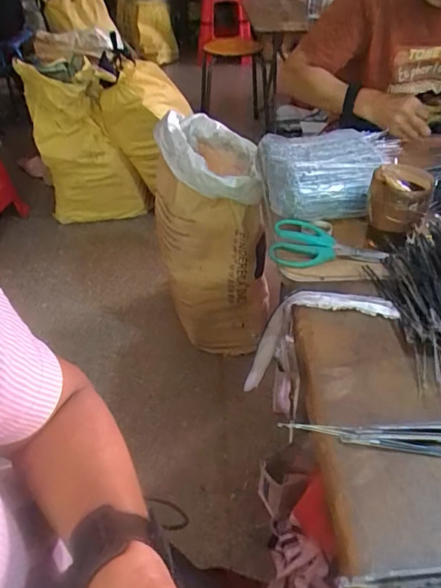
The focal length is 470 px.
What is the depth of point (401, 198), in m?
0.65
